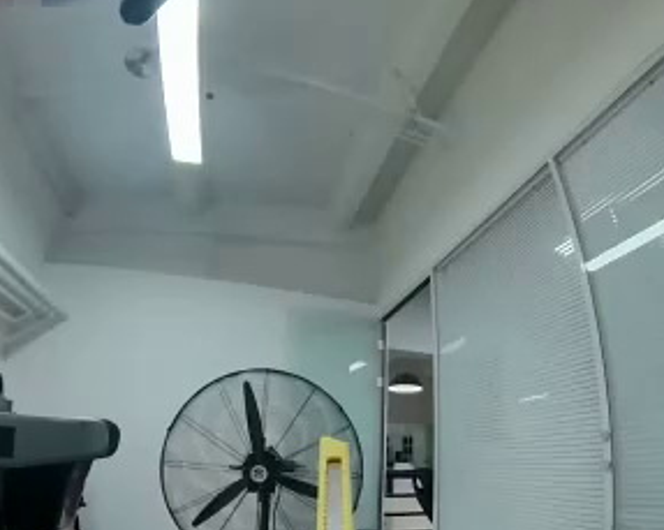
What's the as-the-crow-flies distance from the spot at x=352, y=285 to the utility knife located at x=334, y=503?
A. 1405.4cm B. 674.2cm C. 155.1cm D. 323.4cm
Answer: D. 323.4cm
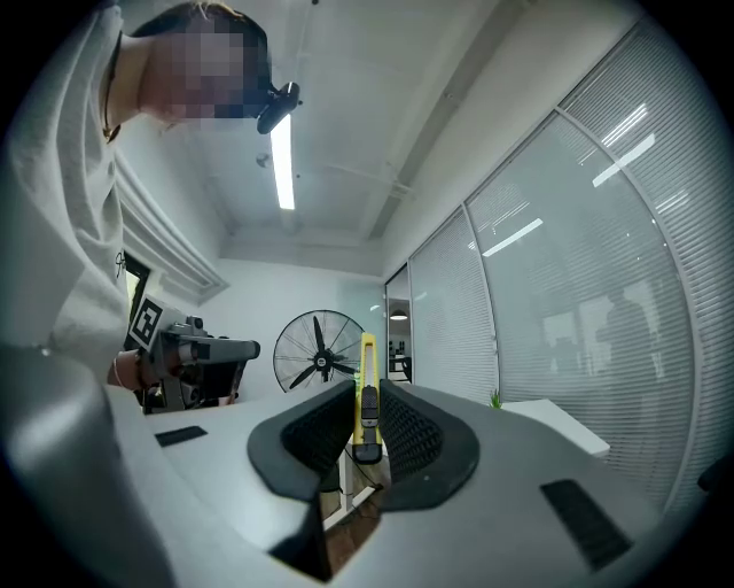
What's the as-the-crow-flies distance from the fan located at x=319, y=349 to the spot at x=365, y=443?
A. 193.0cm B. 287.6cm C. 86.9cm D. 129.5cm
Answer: D. 129.5cm
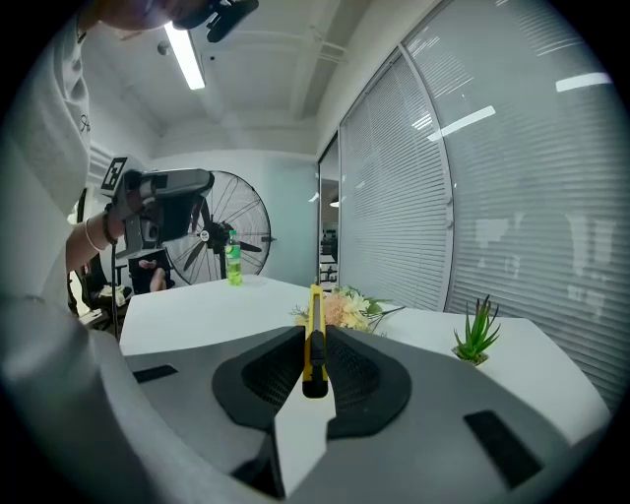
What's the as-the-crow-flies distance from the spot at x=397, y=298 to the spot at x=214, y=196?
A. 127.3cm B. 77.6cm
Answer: A. 127.3cm
